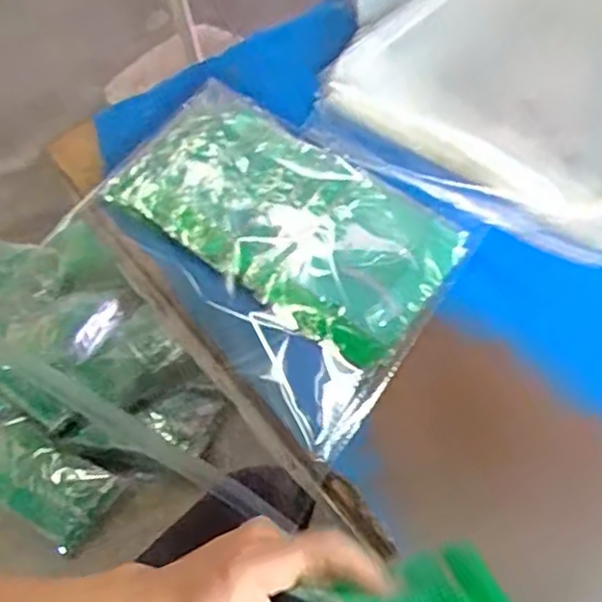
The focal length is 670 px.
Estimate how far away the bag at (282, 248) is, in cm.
53.8
